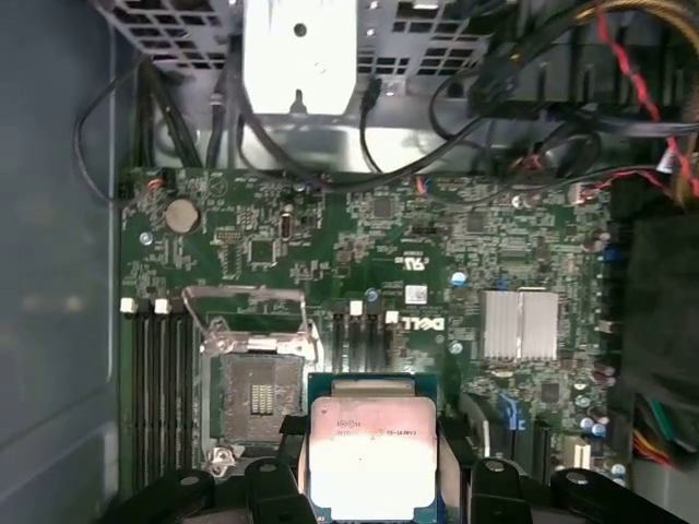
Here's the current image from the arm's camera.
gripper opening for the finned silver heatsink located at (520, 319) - 4.4 centimeters
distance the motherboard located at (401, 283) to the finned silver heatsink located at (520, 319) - 7.6 centimeters
